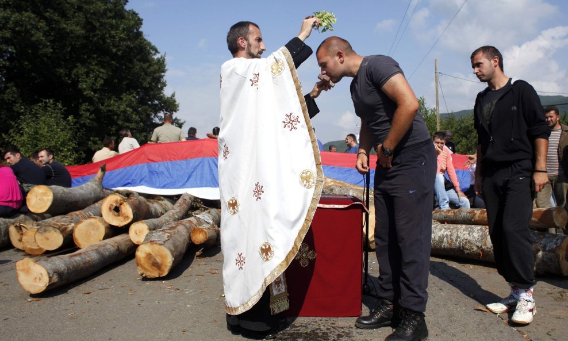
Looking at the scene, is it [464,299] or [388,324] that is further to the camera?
[464,299]

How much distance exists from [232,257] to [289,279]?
1.81ft

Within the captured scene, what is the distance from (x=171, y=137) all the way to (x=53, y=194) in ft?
13.5

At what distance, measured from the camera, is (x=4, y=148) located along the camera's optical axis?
21375mm

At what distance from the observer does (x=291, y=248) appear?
2.94m

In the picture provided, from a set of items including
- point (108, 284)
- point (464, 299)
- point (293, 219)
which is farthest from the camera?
point (108, 284)

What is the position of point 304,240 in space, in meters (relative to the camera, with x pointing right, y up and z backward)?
(0.17, -0.56, -3.38)

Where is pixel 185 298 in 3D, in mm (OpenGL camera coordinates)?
(-941, -1223, -4055)

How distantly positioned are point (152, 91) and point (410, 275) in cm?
3051

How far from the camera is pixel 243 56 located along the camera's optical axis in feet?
10.9

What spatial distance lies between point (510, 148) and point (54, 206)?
654 centimetres

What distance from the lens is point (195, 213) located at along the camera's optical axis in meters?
7.11

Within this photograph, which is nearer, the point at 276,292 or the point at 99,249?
the point at 276,292

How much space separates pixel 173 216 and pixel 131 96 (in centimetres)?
2237

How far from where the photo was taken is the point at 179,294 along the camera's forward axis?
4227 millimetres

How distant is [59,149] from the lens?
14336mm

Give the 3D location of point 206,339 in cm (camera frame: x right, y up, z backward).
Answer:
(-56, -122, -306)

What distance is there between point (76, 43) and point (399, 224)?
26.4 m

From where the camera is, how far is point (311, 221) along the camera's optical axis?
121 inches

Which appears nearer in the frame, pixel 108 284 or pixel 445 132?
pixel 108 284

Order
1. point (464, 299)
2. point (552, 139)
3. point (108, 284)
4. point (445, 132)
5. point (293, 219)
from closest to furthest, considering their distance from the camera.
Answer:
point (293, 219), point (464, 299), point (108, 284), point (552, 139), point (445, 132)

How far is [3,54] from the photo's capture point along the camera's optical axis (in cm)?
2256

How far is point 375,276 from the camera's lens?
15.3 feet
